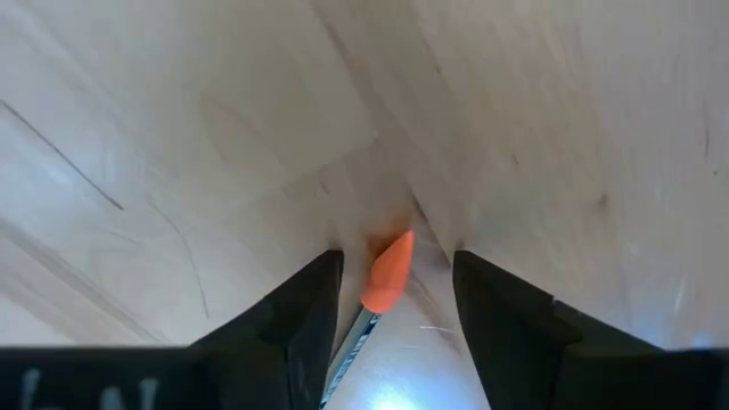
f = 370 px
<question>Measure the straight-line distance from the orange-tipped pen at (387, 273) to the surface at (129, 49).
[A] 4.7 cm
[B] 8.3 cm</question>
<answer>[B]</answer>
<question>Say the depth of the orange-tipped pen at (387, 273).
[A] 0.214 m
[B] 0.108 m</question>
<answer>[B]</answer>
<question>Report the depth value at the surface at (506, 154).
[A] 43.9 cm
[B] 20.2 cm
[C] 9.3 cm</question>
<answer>[C]</answer>
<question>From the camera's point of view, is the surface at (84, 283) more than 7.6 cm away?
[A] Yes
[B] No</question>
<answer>[A]</answer>
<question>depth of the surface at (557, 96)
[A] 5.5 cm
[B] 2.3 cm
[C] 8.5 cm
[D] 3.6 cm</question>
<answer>[C]</answer>
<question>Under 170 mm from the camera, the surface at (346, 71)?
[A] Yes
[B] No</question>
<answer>[A]</answer>
